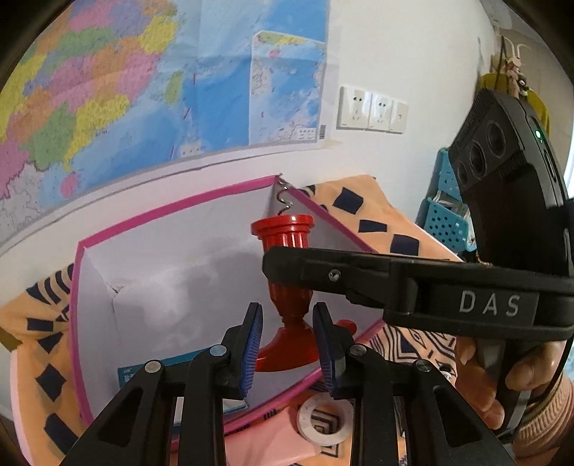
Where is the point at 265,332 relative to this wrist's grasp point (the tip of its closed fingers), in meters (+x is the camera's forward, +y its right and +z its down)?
(0.117, -0.026, 0.059)

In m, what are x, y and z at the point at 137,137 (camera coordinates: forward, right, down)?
(0.202, -0.188, -0.144)

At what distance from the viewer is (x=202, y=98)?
8.61 inches

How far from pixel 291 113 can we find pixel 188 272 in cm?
29.0

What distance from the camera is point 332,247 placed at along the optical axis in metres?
0.258

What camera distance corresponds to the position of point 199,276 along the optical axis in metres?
0.292

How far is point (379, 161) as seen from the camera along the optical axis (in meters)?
0.479

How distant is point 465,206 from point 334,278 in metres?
0.883

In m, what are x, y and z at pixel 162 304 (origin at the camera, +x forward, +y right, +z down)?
(0.253, -0.165, 0.069)

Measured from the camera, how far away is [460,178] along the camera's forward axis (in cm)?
10.6

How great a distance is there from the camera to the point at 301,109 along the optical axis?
303 millimetres

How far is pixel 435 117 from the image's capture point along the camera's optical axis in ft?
1.626

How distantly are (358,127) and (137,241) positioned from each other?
430 mm

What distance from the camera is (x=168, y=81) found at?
0.178 m

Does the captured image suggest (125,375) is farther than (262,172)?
No

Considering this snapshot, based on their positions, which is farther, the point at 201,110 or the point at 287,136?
the point at 287,136

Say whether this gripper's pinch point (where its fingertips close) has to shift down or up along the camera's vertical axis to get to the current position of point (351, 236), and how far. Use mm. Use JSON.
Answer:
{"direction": "up", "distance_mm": 52}

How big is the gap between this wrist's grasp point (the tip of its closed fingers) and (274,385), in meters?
0.123

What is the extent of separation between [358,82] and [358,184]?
0.220 m

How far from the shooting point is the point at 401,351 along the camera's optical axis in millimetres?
231

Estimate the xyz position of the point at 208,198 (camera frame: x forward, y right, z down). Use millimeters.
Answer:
(265, -102, -69)

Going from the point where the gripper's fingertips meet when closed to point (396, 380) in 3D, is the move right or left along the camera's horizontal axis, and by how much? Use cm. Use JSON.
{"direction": "right", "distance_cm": 3.9}

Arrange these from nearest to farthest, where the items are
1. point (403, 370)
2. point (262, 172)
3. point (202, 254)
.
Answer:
point (403, 370), point (202, 254), point (262, 172)

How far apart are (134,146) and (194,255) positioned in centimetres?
17.9

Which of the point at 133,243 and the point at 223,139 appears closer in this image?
the point at 133,243

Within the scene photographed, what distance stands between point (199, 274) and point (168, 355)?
0.124 m

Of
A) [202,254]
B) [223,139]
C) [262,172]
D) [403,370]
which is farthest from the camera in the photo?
[262,172]
